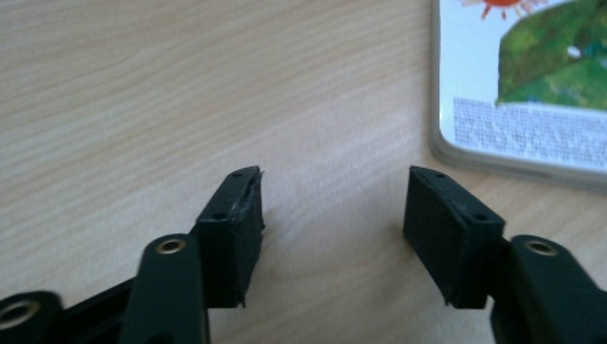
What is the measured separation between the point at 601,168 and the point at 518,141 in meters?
0.029

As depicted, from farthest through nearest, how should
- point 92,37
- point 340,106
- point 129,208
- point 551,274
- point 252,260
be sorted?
1. point 92,37
2. point 340,106
3. point 129,208
4. point 252,260
5. point 551,274

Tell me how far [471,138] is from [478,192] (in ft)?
0.068

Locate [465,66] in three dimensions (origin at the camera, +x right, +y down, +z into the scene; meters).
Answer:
(0.072, -0.046, 0.134)

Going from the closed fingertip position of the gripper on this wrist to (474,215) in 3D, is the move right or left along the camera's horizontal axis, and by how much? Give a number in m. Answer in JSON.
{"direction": "right", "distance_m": 0.027}

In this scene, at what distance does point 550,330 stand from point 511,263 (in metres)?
0.017

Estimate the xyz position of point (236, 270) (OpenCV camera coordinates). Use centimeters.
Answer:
(-1.5, 2.3, 7.1)

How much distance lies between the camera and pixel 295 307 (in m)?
0.096

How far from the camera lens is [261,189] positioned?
11.0 centimetres

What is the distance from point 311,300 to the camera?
0.317 feet

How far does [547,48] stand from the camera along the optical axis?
0.454 feet

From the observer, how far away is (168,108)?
0.136 metres

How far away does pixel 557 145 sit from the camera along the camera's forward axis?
115 millimetres

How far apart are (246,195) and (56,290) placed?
73 mm

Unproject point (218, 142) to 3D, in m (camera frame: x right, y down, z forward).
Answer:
(-0.034, -0.012, 0.127)

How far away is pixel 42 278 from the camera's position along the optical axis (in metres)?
0.099

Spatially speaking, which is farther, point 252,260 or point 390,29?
point 390,29

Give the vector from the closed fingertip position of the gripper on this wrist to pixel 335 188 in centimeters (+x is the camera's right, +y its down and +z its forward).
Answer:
(0.2, 0.0, 0.4)

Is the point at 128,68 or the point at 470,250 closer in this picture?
the point at 470,250

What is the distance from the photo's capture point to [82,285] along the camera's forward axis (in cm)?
9.8

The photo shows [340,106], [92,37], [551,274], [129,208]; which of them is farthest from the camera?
[92,37]

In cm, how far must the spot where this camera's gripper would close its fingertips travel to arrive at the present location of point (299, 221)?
1.6

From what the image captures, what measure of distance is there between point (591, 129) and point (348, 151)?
0.305 feet

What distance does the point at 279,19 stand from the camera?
0.550ft

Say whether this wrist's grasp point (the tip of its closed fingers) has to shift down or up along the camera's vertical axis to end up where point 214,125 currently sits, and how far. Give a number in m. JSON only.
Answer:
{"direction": "up", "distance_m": 0.026}

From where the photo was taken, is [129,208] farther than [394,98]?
No

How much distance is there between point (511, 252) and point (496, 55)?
0.110 m
